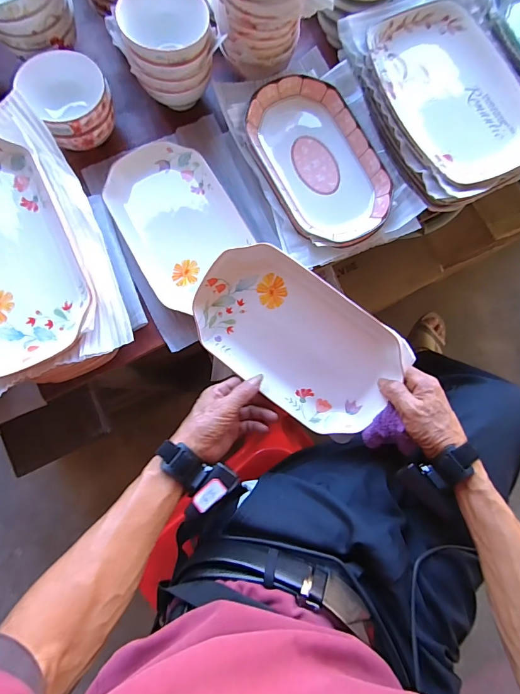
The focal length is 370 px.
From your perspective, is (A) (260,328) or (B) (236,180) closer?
(A) (260,328)

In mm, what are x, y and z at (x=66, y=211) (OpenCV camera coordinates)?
(-239, -168, 463)

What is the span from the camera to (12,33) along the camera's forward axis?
54.3cm

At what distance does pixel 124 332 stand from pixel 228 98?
1.301ft

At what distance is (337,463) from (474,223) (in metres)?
0.679

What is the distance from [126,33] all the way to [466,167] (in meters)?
0.525

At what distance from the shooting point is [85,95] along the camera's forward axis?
22.43 inches

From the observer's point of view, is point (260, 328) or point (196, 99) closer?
point (260, 328)

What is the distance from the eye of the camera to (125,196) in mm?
597

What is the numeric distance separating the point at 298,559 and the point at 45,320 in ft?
1.320

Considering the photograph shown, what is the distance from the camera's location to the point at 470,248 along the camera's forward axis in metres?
0.822

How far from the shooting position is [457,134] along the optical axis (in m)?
0.554

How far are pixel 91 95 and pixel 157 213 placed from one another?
19.5 cm

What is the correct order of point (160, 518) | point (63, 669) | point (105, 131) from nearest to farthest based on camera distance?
point (63, 669) → point (160, 518) → point (105, 131)

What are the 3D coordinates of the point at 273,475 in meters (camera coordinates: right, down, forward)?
(0.019, 0.173, 0.498)

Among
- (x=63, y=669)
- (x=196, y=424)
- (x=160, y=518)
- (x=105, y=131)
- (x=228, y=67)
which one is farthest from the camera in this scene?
(x=228, y=67)

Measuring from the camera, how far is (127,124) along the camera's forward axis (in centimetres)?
66.0

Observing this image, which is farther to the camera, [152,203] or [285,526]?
[152,203]

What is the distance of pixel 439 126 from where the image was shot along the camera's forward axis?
1.829 ft

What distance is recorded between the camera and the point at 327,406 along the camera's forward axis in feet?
1.702

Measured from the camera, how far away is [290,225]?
0.550 meters

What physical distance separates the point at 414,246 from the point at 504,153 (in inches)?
12.19

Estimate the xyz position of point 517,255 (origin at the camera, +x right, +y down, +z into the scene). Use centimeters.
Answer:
(77.2, -27.4, 106.5)
